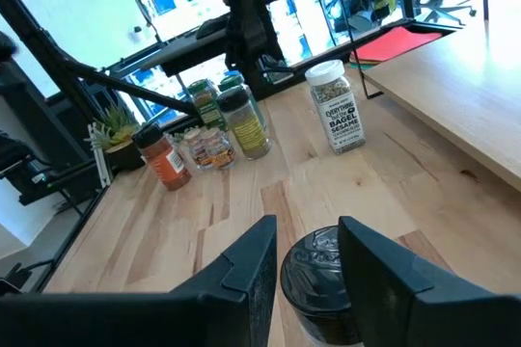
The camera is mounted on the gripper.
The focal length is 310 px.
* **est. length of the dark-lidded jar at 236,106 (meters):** 0.110
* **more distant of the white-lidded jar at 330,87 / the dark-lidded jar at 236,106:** dark-lidded jar
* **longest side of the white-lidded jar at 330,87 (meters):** 0.113
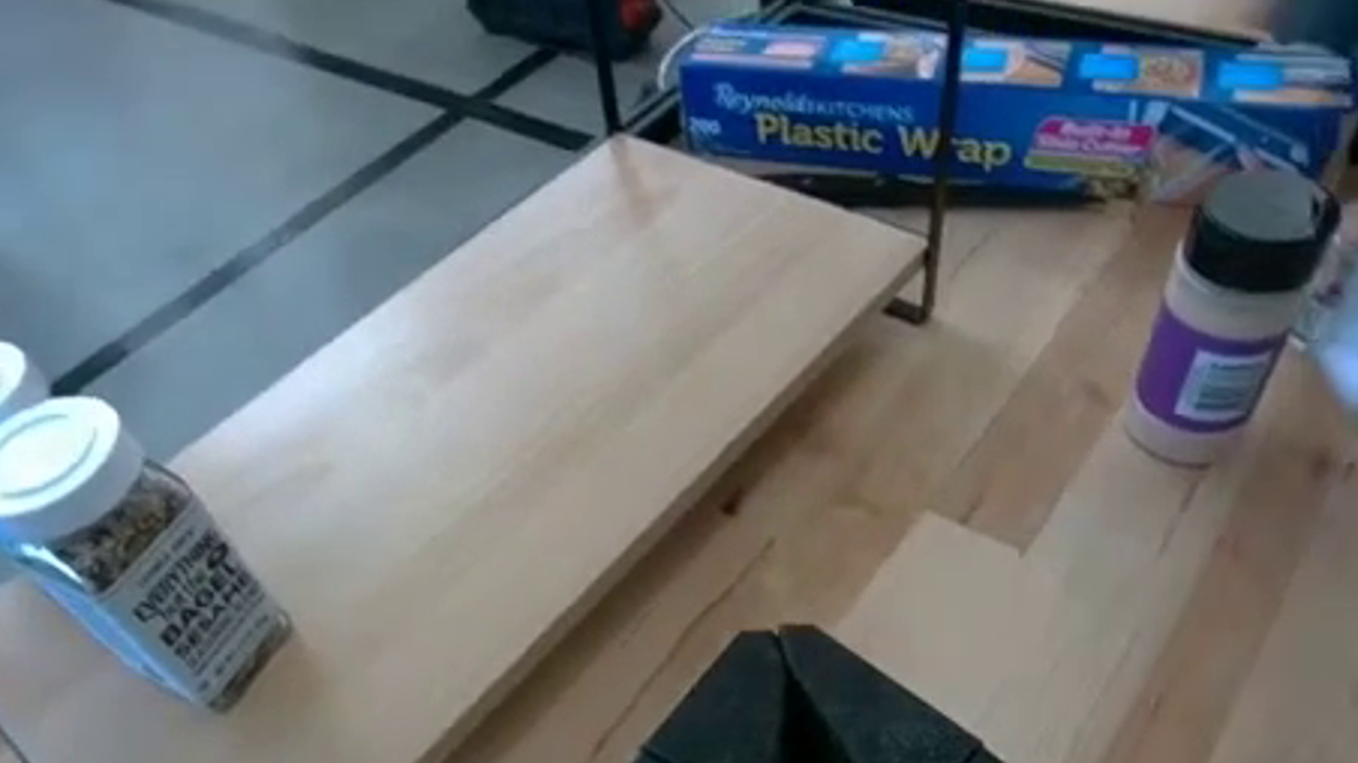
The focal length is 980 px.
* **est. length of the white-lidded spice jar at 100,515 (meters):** 0.112
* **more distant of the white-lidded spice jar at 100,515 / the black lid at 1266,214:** black lid
